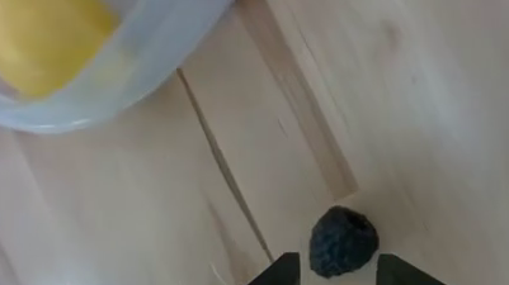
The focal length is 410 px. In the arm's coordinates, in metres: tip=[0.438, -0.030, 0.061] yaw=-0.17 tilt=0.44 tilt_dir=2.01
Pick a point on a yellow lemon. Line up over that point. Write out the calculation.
Yellow lemon: pixel (46, 22)
Where the gripper would land: (363, 248)
Offset right in the picture ≈ -0.103 m
Offset up in the picture ≈ 0.081 m
Picture right, in the arm's axes = (cos(yaw), sin(yaw)) = (cos(-0.17), sin(-0.17)) = (0.986, -0.169)
Picture up, in the arm's axes = (-sin(yaw), cos(yaw)) = (0.169, 0.986)
Move = offset right × picture right + offset up × picture up = -0.103 × (0.986, -0.169) + 0.081 × (0.169, 0.986) = (-0.088, 0.097) m
Target = tip + move = (0.438, -0.030) + (-0.088, 0.097) = (0.350, 0.067) m
Distance to move = √((-0.088)² + 0.097²) = 0.131 m
Lined up to begin with (within 0.02 m)? 0.131 ≥ 0.02, so no
